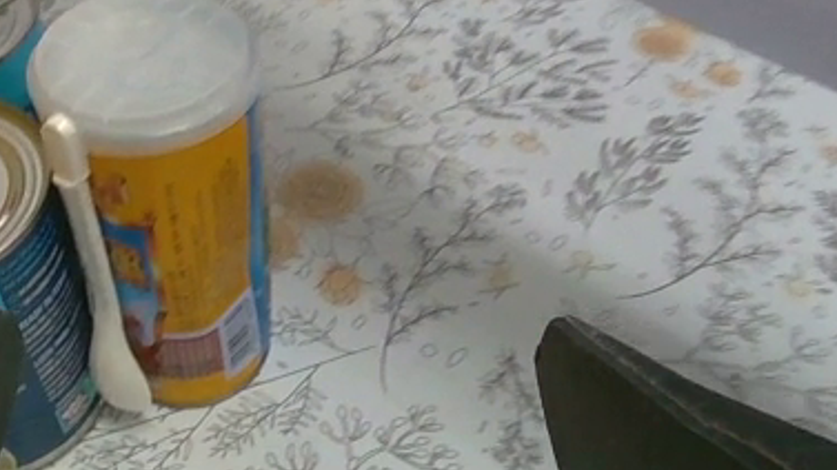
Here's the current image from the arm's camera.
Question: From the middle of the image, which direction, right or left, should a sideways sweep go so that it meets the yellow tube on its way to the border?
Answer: left

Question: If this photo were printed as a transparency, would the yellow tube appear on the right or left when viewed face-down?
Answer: right

